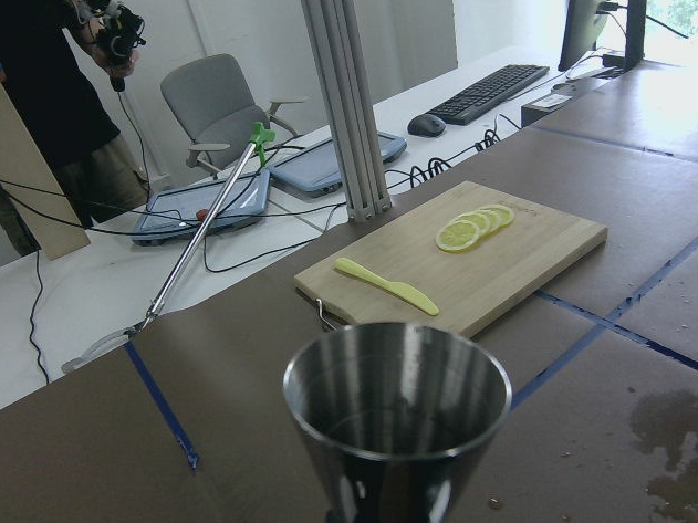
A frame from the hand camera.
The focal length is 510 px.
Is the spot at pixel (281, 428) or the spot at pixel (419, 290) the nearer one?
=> The spot at pixel (281, 428)
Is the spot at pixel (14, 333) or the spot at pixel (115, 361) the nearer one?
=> The spot at pixel (115, 361)
